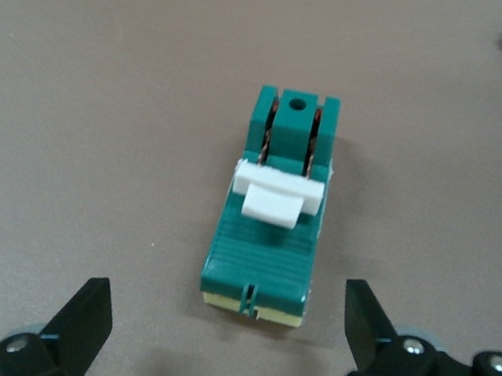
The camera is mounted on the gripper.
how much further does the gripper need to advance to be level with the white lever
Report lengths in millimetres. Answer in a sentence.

The approach depth from the fingertips to the white lever is about 5 millimeters.

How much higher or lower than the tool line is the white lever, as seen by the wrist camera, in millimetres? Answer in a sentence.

Looking through the wrist camera, the vertical separation between the gripper's forward line and the white lever is 45 millimeters up.

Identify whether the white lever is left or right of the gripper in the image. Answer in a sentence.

In the photo, the white lever is found to the right of the gripper.

